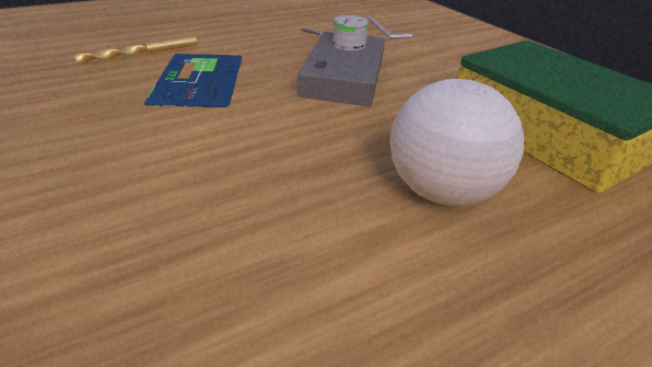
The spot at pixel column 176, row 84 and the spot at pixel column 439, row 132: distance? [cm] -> 19.3
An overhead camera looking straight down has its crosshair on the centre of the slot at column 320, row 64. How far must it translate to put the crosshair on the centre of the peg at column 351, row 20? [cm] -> 4.6
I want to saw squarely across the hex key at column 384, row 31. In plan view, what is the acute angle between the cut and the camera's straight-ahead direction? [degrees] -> 75
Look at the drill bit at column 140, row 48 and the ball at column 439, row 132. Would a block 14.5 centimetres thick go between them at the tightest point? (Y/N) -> Y
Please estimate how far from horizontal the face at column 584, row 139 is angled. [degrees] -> 90
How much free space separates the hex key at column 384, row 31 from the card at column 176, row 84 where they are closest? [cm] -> 13.7
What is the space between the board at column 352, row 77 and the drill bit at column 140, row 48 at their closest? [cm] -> 10.1
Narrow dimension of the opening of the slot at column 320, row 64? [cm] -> 0.8
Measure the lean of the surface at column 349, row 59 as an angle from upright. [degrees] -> 90
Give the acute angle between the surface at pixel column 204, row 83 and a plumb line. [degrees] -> 90
